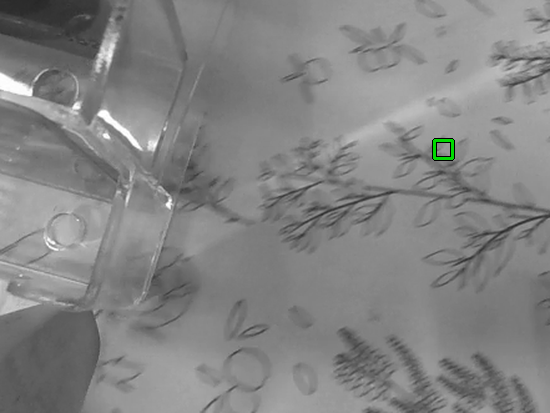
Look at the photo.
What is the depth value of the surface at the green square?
Approx. 10.9 centimetres.
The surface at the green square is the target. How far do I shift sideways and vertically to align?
2.6 centimetres to the right, then 2.3 centimetres up.
